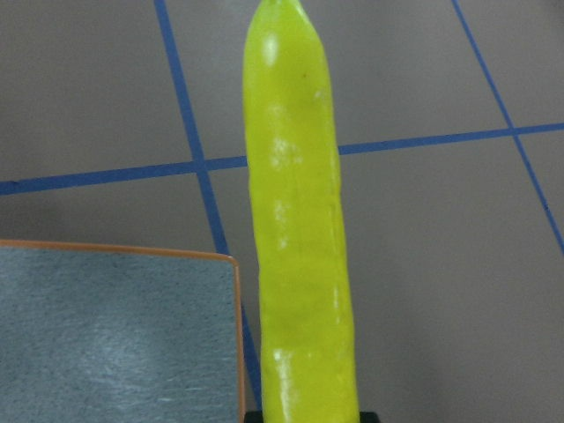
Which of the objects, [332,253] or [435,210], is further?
[435,210]

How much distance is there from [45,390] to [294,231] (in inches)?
7.38

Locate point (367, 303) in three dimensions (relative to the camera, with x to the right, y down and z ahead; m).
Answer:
(0.077, 0.082, 0.370)

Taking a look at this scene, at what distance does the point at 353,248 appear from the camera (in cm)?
38.2

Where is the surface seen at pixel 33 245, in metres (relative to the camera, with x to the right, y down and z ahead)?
(-0.142, 0.018, 0.233)

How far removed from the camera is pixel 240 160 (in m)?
0.365

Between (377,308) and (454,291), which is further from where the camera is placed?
(454,291)

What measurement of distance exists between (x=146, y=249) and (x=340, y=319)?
0.497 feet

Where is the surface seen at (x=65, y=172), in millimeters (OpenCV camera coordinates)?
(-163, -31, 308)

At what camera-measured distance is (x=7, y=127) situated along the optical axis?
30.2 centimetres

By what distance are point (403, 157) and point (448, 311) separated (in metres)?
0.164

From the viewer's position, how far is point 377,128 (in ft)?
1.429

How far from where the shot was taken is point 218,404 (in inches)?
9.79

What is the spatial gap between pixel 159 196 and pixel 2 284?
0.128 metres

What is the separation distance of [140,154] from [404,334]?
0.922 ft

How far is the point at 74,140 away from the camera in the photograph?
31.7 centimetres

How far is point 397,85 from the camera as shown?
0.465 m

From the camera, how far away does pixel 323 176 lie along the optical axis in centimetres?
14.7

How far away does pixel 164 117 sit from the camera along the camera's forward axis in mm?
350

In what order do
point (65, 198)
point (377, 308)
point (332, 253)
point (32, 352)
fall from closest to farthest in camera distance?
point (332, 253), point (32, 352), point (65, 198), point (377, 308)

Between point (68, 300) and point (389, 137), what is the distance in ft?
1.112

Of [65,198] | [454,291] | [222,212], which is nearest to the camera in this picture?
[65,198]

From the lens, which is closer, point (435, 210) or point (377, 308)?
point (377, 308)
